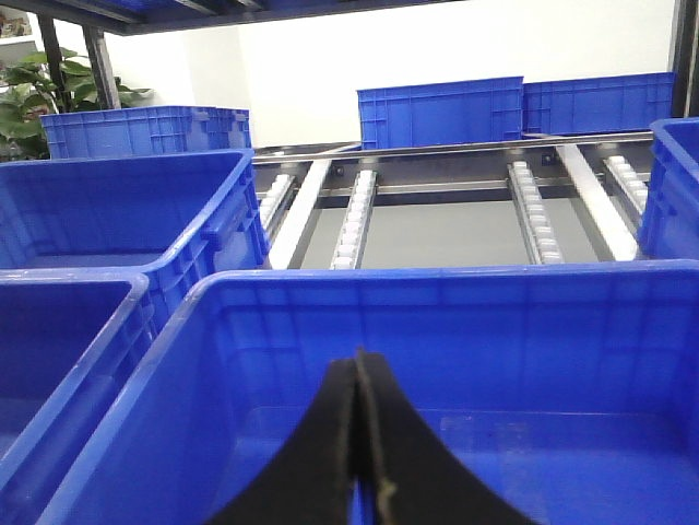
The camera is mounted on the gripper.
Do you know how far the fingertips are from the blue bin at (554, 376)? I need it in centimeters. Number only. 40.8
